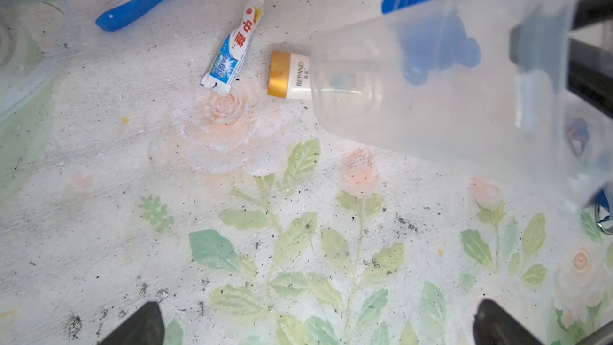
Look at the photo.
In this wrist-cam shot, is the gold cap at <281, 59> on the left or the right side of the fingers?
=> left
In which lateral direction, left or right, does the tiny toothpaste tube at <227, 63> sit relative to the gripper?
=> left
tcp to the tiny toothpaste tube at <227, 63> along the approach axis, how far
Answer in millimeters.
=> 243 mm
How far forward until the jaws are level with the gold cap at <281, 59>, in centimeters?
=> 25 cm
